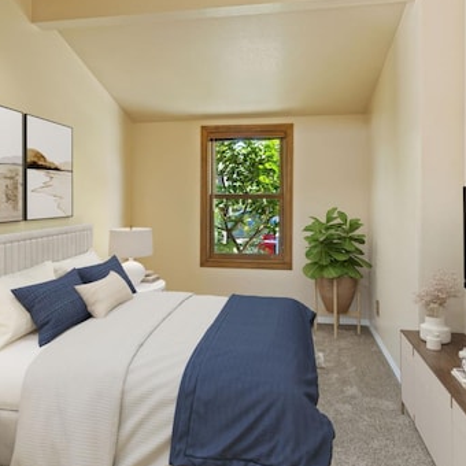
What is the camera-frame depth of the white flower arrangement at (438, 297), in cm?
249.4
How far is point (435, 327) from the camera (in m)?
2.49
